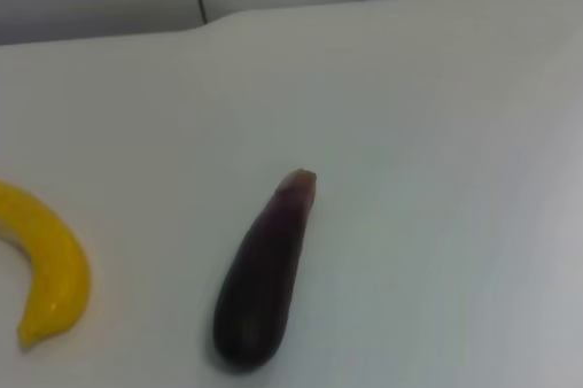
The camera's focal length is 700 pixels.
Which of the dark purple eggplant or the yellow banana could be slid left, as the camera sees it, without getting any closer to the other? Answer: The yellow banana
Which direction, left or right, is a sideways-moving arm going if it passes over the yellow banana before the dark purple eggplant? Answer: Right
